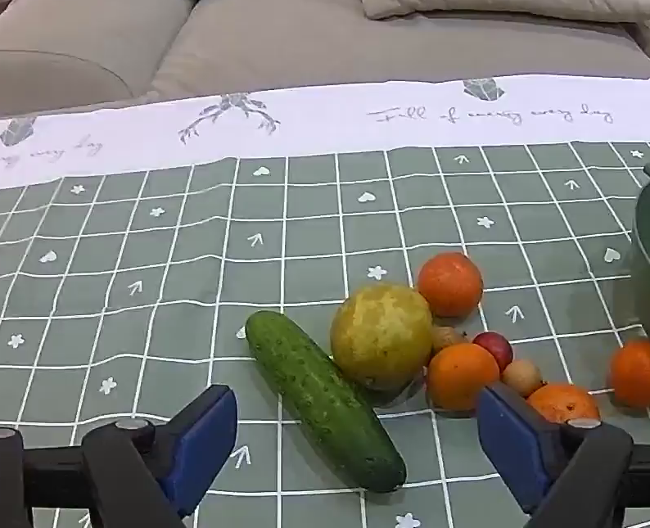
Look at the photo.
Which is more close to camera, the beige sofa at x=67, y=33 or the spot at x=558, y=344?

The spot at x=558, y=344.

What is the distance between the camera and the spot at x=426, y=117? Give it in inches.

25.1 in.

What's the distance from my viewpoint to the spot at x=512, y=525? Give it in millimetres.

309 mm.

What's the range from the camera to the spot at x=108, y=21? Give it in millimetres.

828 mm.

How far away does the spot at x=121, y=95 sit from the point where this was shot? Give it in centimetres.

77.9 cm.

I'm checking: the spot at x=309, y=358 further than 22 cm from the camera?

Yes.

